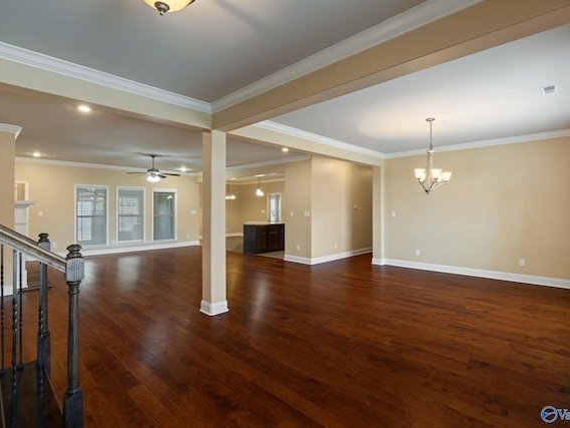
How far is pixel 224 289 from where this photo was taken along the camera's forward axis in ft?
13.3

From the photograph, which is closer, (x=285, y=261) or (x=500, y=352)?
(x=500, y=352)

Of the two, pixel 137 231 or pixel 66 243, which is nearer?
pixel 66 243

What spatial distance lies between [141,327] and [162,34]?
3.06m

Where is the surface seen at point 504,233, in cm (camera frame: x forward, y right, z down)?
(573, 417, 36)

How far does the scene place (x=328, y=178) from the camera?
778 cm

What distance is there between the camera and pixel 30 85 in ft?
8.27

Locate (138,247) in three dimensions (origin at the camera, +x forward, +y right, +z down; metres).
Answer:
(9.50, -4.71, 1.06)

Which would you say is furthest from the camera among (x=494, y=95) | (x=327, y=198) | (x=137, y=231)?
(x=137, y=231)

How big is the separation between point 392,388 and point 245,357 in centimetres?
130

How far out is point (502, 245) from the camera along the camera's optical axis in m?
5.76

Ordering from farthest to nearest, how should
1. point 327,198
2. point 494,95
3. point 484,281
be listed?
point 327,198, point 484,281, point 494,95

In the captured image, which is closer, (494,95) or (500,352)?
(500,352)

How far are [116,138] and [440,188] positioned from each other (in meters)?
6.64

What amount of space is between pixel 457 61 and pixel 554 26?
99 cm

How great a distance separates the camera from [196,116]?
3684 mm

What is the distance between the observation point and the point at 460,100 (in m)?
3.69

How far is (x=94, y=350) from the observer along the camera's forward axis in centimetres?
291

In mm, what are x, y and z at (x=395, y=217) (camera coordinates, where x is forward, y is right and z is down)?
(7273, 2670, 74)

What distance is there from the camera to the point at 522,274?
5.59 metres

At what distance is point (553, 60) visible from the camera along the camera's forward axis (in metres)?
2.75

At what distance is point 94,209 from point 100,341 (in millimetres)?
6898

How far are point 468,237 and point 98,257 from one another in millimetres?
9281
